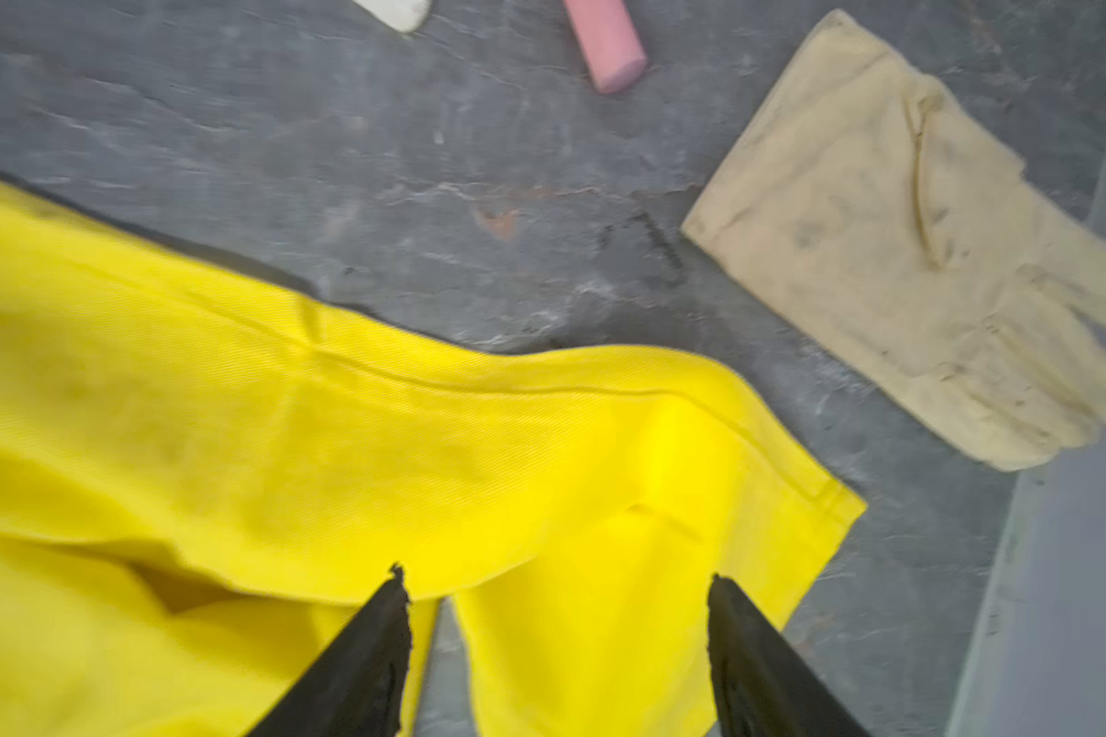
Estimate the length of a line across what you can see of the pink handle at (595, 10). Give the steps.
Actual size ≈ 2.4 cm
Edge pixels: (570, 20), (622, 0)
Size in pixels = √((622 − 570)² + (20 − 0)²) = 56 px
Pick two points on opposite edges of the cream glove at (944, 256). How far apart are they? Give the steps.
Actual size ≈ 13.2 cm
Edge pixels: (858, 370), (1019, 158)
Size in pixels = √((1019 − 858)² + (370 − 158)²) = 266 px
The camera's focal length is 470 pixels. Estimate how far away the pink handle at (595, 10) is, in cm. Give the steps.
Distance = focal length × actual size ÷ size in pixels = 470 × 2.4 ÷ 56 = 20.1 cm
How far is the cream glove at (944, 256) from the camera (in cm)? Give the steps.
Distance = focal length × actual size ÷ size in pixels = 470 × 13.2 ÷ 266 = 23.3 cm
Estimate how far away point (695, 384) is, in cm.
21.8
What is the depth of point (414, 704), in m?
0.227
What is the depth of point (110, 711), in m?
0.186
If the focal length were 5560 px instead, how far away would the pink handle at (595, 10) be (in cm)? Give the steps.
Distance = focal length × actual size ÷ size in pixels = 5560 × 2.4 ÷ 56 = 238.3 cm
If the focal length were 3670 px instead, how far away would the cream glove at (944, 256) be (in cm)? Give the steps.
Distance = focal length × actual size ÷ size in pixels = 3670 × 13.2 ÷ 266 = 182.1 cm
